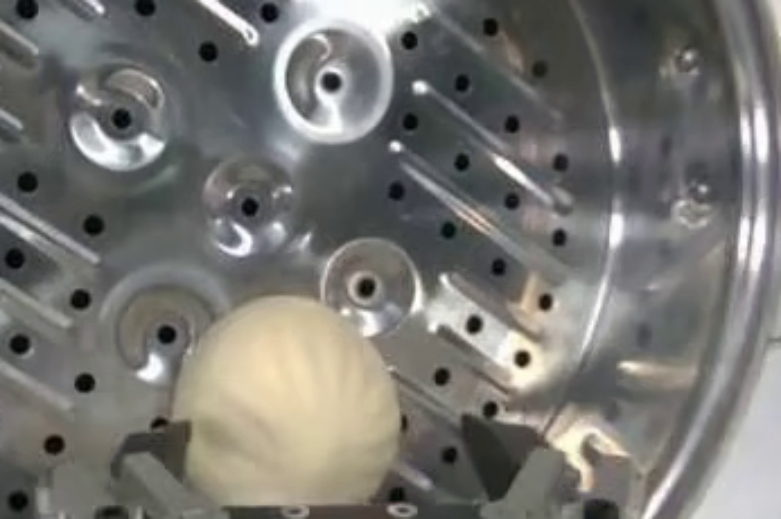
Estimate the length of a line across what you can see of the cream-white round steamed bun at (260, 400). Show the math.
Real span ~ 7.4 cm
Endpoints: (174, 400), (396, 400)
Apparent span = 396 - 174 = 222 px
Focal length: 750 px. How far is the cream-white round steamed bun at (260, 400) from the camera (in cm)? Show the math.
Distance from the camera = focal length * real span / apparent span = 750 * 7.4 / 222 = 25.0 cm
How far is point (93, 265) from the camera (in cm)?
24.7
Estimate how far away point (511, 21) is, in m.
0.270
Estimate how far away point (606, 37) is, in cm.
26.7
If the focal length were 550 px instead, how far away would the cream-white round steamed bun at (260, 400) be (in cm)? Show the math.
Distance from the camera = focal length * real span / apparent span = 550 * 7.4 / 222 = 18.3 cm
